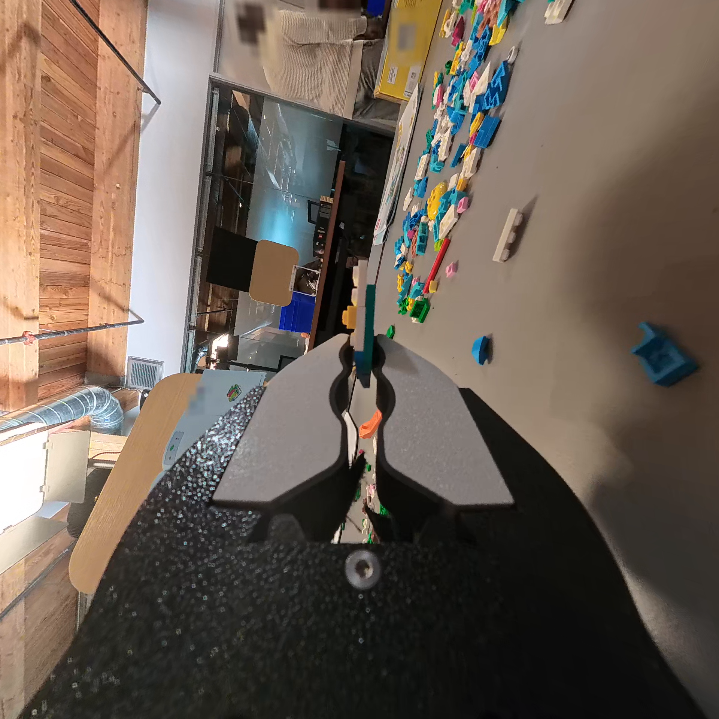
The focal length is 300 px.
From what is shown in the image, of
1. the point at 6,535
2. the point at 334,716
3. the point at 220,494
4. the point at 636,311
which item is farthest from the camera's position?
the point at 6,535

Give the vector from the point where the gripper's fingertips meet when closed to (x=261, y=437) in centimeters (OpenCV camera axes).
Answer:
(-2.6, 2.9, -6.6)

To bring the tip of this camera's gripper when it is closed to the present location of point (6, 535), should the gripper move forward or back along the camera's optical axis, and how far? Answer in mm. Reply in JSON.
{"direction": "forward", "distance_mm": 456}

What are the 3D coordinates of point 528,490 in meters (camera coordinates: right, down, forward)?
(0.037, 0.029, 0.066)

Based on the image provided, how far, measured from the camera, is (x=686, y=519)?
0.067m

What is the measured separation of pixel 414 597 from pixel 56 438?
0.925m

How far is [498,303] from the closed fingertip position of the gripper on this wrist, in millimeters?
74

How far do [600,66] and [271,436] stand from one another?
18.0 centimetres

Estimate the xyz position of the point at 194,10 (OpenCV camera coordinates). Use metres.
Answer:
(-1.733, -3.676, 3.176)

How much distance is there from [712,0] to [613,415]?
0.377 ft

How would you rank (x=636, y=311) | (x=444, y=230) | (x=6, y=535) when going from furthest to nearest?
(x=6, y=535) > (x=444, y=230) > (x=636, y=311)

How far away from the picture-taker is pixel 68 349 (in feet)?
10.976

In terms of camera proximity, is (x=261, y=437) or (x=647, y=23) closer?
(x=261, y=437)

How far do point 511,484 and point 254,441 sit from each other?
62mm

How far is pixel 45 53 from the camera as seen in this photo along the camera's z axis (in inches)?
100.80

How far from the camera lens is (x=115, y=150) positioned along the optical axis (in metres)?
3.260

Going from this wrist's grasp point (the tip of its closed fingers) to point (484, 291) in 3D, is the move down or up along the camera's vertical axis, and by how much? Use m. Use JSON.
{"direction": "up", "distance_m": 0.029}

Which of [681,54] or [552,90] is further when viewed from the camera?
[552,90]

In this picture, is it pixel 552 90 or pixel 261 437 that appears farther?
pixel 552 90

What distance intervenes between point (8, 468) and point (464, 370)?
33.93 inches

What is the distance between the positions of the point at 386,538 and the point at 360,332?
159 millimetres

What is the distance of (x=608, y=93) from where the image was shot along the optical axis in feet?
0.359

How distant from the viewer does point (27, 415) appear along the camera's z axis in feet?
7.095

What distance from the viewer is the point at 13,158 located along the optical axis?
2185mm

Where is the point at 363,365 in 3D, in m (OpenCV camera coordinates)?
(0.001, 0.002, 0.110)

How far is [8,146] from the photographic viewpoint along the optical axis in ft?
7.100

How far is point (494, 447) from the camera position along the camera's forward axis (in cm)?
7.6
